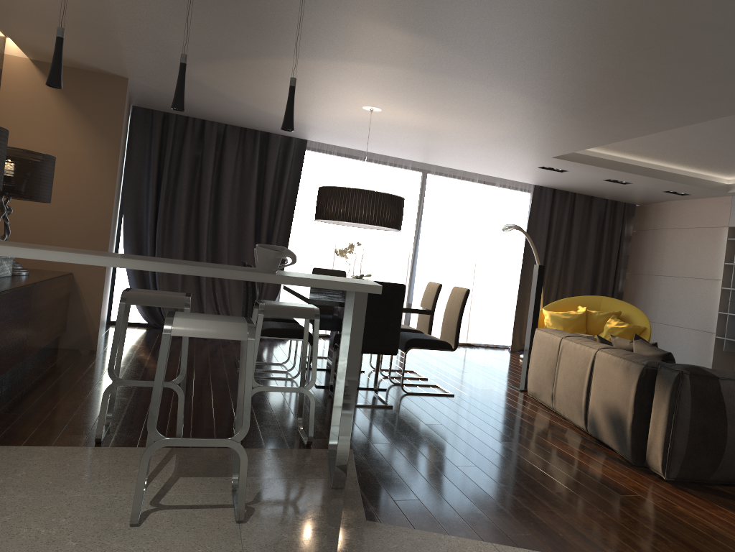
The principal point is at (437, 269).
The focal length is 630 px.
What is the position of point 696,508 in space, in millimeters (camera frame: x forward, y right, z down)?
(3396, 1395, 1283)

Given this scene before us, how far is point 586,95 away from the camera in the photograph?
462 cm

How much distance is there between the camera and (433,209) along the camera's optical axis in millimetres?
9123

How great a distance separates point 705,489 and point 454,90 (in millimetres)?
3275

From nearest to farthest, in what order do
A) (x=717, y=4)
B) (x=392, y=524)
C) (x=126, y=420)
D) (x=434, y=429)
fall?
(x=392, y=524) < (x=717, y=4) < (x=126, y=420) < (x=434, y=429)

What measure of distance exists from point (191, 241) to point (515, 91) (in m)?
4.63

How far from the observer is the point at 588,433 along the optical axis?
4.82m

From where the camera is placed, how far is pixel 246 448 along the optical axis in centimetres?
349

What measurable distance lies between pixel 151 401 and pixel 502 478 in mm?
1934

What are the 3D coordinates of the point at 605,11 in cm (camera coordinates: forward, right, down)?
(319, 85, -130)

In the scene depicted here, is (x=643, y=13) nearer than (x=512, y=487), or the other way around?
(x=643, y=13)

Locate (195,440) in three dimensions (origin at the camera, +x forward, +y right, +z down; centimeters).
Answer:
(246, -94, 66)

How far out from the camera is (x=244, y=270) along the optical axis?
291cm

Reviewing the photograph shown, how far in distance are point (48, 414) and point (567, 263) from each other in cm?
757

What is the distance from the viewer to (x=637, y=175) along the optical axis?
7.54 metres

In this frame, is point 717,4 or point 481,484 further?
point 481,484

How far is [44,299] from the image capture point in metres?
4.72

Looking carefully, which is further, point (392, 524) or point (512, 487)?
point (512, 487)

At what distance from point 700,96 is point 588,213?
566 centimetres

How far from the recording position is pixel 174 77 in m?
5.55

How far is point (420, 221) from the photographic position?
358 inches

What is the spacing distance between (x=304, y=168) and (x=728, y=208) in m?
5.58

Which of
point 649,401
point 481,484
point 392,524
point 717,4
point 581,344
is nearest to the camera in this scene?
point 392,524
